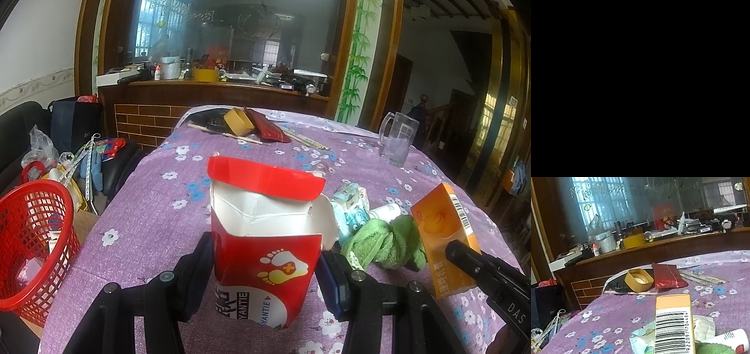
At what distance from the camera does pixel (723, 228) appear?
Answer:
Around 78.6 cm.
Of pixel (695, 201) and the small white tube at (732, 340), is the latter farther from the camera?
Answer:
No.
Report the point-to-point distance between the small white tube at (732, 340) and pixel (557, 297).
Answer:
Around 128.6 cm.
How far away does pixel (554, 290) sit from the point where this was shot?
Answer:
Around 128.6 cm.
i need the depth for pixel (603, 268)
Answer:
Around 111.3 cm.
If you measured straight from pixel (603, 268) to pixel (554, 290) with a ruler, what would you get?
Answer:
Around 43.0 cm.
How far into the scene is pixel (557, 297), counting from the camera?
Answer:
Around 130.5 cm.
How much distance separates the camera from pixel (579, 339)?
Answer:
Around 39.8 cm.
